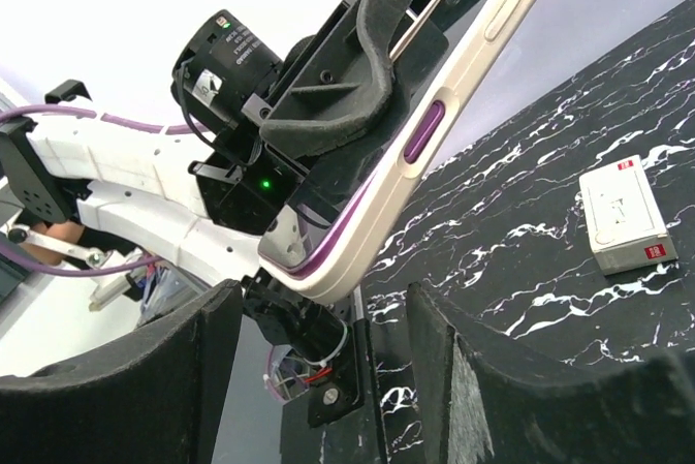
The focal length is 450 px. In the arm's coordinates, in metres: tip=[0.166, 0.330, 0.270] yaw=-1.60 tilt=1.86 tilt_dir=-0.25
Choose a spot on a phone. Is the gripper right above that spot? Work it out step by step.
Phone: at (321, 242)
Spot straight below the gripper: (322, 289)
Offset right in the picture ≈ 0.018 m
Offset up in the picture ≈ -0.019 m (measured in the arm's xy plane; from this camera angle, the point appears above the landing spot)
Picture right, in the arm's axes = (cos(yaw), sin(yaw)) = (cos(-1.60), sin(-1.60)) = (-0.029, -1.000)
Picture up, in the arm's axes = (-sin(yaw), cos(yaw)) = (1.000, -0.029)
Move = offset right × picture right + offset up × picture up = 0.018 × (-0.029, -1.000) + (-0.019) × (1.000, -0.029) = (-0.020, -0.017) m
New position = tip + move = (0.166, 0.330) + (-0.020, -0.017) = (0.146, 0.313) m
Length of the move = √((-0.020)² + (-0.017)²) = 0.026 m
Lined up (within 0.02 m)? 0.026 ≥ 0.02, so no
